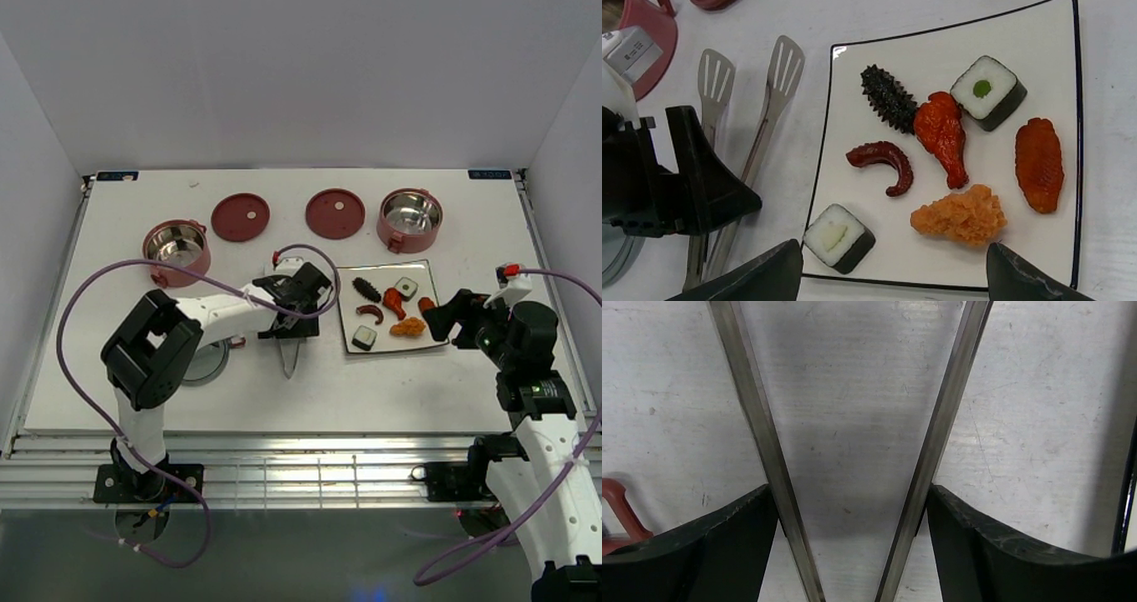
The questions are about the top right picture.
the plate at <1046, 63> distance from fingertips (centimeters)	23.3
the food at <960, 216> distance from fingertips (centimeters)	12.0
